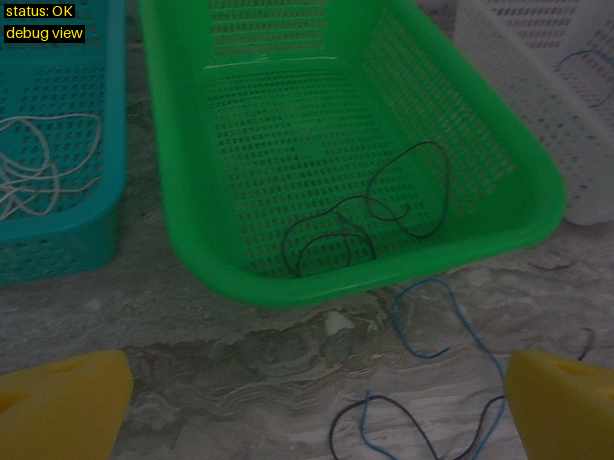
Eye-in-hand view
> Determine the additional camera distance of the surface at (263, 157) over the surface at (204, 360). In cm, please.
The surface at (263, 157) is farther by 10.6 cm.
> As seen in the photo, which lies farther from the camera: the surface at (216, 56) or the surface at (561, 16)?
The surface at (561, 16) is the farther one.
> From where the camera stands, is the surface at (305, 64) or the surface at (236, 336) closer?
The surface at (236, 336) is closest.
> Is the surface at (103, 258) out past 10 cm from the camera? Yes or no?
yes
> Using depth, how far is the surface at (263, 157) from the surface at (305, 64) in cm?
Just about 16.7 cm.
